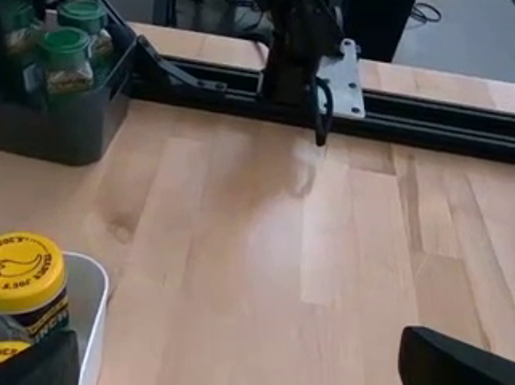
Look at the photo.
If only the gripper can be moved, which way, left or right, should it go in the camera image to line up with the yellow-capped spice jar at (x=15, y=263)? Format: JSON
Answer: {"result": "left"}
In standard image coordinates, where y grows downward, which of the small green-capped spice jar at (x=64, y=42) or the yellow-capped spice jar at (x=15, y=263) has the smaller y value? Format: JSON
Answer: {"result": "the small green-capped spice jar"}
